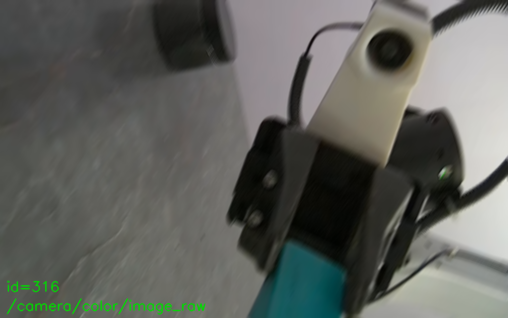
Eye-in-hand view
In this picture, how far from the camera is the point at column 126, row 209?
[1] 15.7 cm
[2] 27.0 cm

[2]

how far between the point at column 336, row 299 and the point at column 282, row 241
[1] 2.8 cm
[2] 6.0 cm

[1]

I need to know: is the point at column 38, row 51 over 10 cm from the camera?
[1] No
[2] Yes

[2]

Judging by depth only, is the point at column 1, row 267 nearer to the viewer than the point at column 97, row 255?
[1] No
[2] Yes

[2]

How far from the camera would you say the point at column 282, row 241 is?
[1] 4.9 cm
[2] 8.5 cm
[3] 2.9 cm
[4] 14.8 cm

[4]

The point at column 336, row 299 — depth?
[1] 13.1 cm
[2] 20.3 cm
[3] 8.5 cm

[1]

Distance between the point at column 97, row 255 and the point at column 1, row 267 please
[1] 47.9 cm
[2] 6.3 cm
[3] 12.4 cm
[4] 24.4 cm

[2]

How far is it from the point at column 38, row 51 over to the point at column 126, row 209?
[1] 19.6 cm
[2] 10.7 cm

[2]

